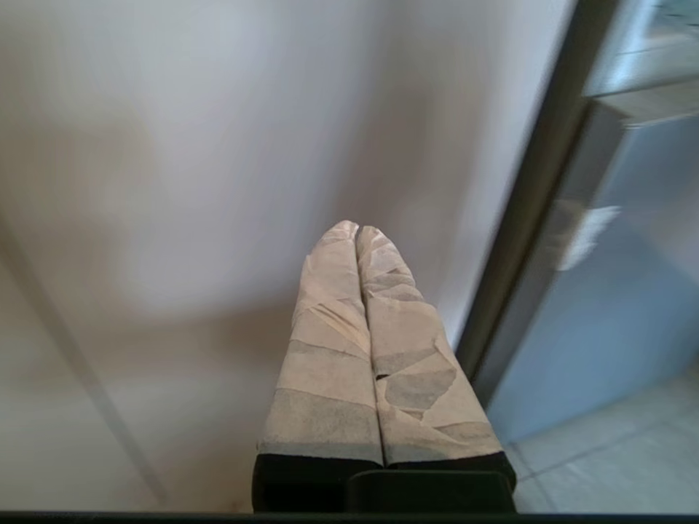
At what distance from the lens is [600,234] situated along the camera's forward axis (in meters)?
0.579

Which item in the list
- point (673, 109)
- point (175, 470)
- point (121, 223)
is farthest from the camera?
point (175, 470)

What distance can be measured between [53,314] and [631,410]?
3.949ft

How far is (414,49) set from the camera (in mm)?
396

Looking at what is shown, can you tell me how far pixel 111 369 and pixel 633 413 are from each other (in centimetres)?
113.0

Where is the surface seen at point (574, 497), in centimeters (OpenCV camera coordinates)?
(45.4, 47.9, 99.3)

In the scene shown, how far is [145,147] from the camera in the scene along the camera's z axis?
0.349 m

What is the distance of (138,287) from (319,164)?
20.5cm

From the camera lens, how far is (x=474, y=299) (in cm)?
73.8

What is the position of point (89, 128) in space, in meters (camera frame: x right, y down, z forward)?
(-0.185, -0.095, 0.322)

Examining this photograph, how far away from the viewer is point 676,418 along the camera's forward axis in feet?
3.709

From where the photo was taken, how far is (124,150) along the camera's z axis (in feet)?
1.126

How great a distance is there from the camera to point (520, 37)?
43.6 centimetres

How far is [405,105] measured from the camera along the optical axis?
43.1 cm

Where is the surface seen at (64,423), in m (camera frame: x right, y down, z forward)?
(-0.331, 0.188, 0.520)

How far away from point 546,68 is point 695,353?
106.7 centimetres

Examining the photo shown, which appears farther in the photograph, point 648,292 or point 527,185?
point 648,292

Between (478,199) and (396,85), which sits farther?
(478,199)

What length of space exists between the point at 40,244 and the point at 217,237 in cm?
14.5

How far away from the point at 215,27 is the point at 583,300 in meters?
0.602

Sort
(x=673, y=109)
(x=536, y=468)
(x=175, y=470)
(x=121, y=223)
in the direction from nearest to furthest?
(x=121, y=223)
(x=673, y=109)
(x=175, y=470)
(x=536, y=468)

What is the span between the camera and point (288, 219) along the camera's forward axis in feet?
1.518

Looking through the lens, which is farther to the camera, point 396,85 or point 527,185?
point 527,185
